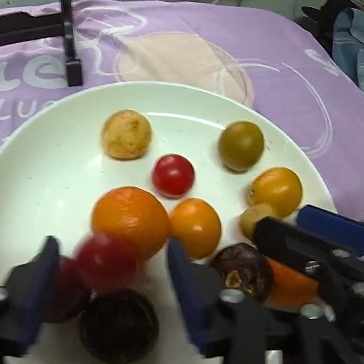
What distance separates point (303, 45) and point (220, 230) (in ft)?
1.281

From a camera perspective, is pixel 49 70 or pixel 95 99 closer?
pixel 95 99

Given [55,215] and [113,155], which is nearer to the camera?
[55,215]

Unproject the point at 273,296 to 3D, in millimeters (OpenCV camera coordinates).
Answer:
(60, 70, 158)

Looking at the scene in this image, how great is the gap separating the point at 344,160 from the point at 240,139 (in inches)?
5.72

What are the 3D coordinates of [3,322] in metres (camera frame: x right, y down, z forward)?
(-0.047, 0.041, 0.059)

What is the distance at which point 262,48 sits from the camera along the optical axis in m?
0.353

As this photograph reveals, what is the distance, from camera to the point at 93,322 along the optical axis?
121mm

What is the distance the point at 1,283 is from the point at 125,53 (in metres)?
0.278

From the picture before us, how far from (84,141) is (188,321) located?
0.547ft

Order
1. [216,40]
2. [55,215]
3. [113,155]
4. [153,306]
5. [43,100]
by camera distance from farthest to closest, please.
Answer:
[216,40] → [43,100] → [113,155] → [55,215] → [153,306]

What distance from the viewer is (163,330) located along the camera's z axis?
14.9 centimetres

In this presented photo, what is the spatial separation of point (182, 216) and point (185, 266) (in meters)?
0.063

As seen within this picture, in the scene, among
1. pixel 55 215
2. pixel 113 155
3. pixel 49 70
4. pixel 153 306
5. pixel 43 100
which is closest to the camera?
pixel 153 306

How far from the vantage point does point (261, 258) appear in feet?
0.506

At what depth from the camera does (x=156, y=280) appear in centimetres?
16.6

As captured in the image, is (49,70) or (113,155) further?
(49,70)

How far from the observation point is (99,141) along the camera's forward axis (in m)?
0.212

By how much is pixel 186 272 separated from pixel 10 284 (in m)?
0.061

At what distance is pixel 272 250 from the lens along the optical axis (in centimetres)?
12.4

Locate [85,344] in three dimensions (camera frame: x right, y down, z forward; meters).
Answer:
(-0.043, 0.083, 0.117)

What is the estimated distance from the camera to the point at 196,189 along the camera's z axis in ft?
0.698

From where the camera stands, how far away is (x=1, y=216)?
147 mm
